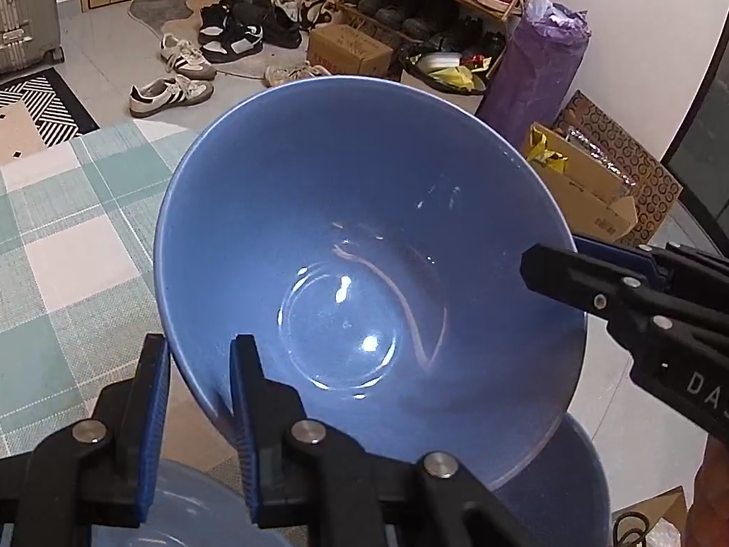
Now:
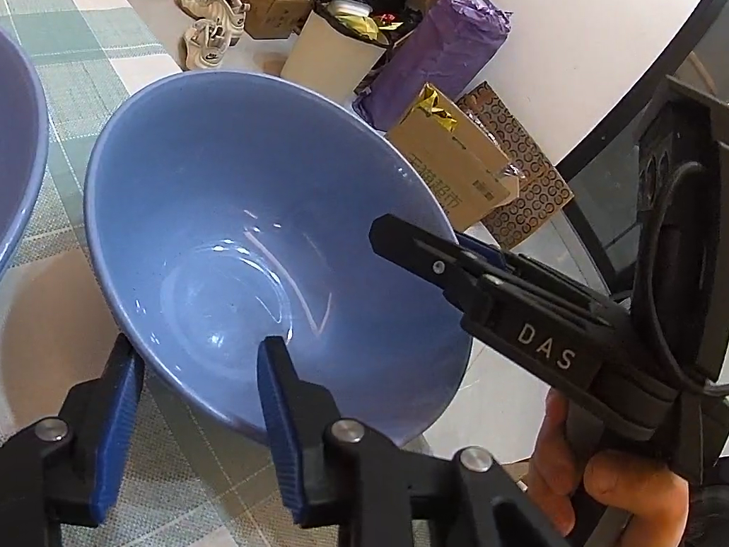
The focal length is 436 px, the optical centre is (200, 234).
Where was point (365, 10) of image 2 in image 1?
[455, 59]
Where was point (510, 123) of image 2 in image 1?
[611, 129]
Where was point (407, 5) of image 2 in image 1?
[485, 28]
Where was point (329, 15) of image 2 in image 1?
[422, 74]
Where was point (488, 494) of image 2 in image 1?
on the gripper
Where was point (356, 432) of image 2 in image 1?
on the gripper
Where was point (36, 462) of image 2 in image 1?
on the gripper
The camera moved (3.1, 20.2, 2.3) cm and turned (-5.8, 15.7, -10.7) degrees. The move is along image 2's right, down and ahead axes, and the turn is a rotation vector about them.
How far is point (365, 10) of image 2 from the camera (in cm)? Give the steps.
Match in image 1: (455, 59)
Lens distortion: too large to triangulate
Depth by eye: about 125.7 cm
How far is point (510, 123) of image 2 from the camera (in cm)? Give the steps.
Match in image 1: (611, 129)
Lens distortion: too large to triangulate
Depth by eye: about 144.7 cm
